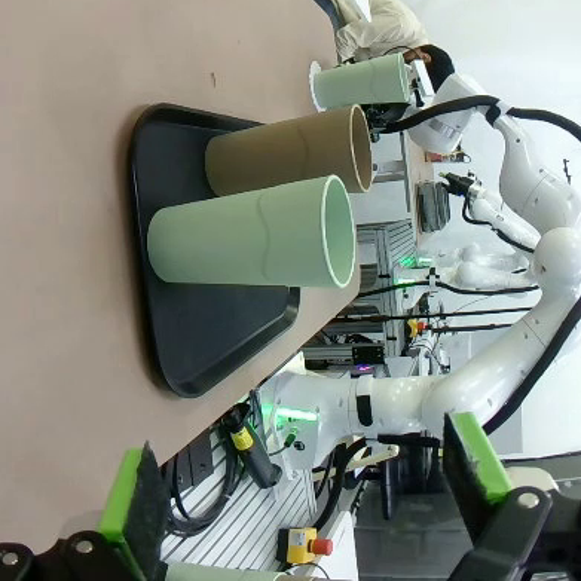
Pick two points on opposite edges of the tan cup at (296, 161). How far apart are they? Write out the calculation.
Real span ≈ 16.8 cm
Edges: (209, 179), (369, 147)
Span in pixels = √((369 − 209)² + (179 − 147)²) = 163 px
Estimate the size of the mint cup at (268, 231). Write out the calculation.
Real span ≈ 17.3 cm
Edges: (147, 231), (354, 231)
Span in pixels = 354 − 147 = 207 px
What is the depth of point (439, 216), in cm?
261.3
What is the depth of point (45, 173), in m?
0.331
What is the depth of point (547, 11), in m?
3.094
